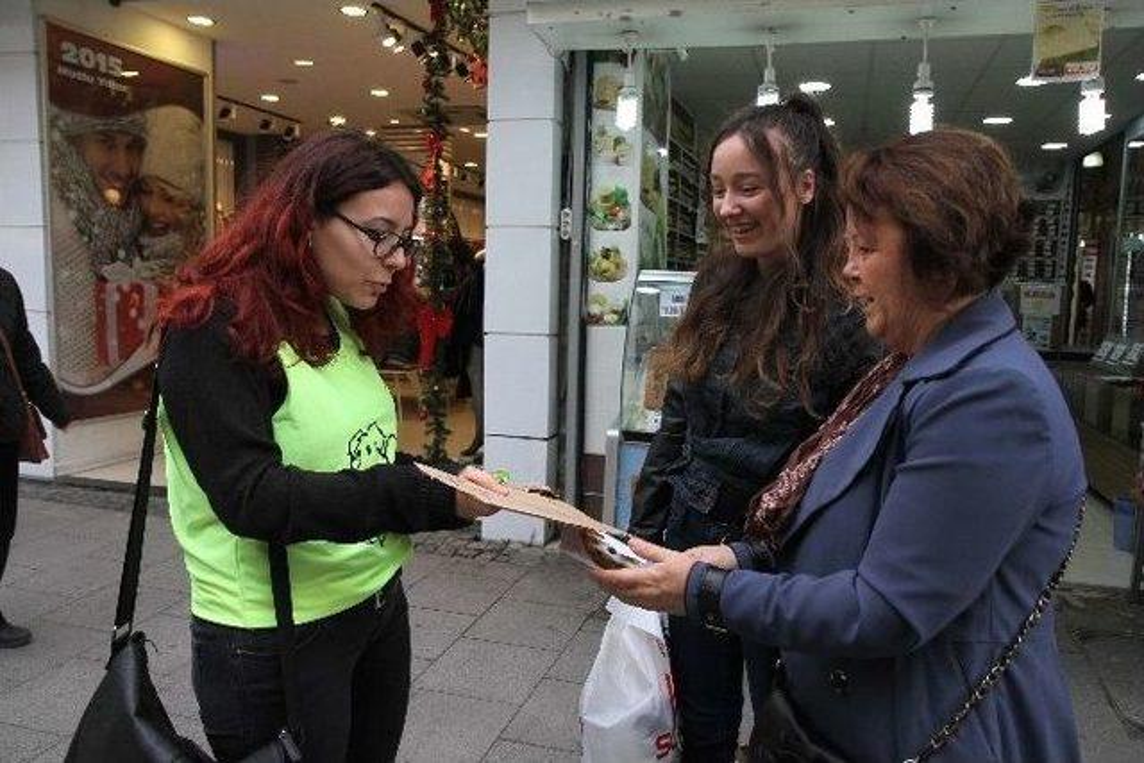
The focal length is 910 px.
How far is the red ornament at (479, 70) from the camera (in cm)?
581.2
